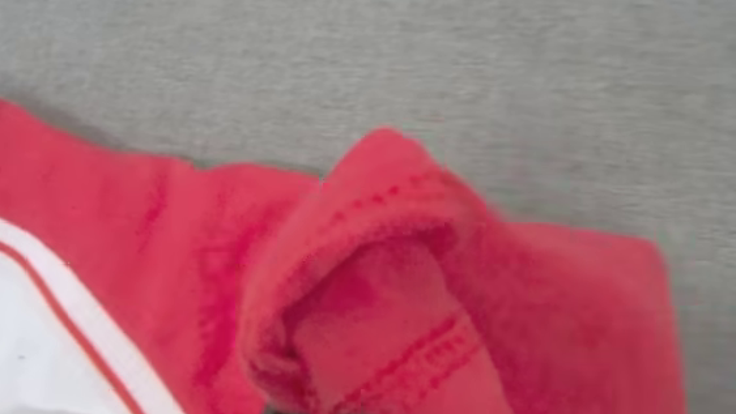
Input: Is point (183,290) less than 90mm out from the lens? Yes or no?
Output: no
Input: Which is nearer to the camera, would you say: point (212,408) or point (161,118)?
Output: It looks like point (212,408) is nearer.
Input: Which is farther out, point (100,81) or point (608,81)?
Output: Point (100,81).
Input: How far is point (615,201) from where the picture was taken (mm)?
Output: I'd say 192mm.
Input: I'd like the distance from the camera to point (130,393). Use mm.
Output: 194mm.
